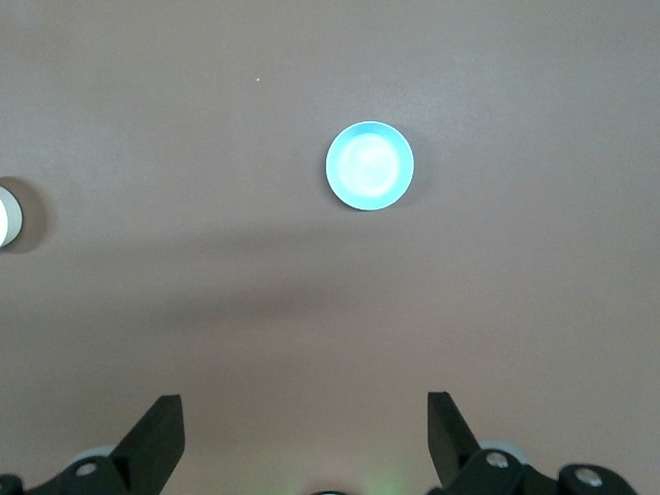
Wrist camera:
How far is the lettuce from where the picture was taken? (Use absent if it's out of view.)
absent
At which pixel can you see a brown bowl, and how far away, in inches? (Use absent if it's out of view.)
absent
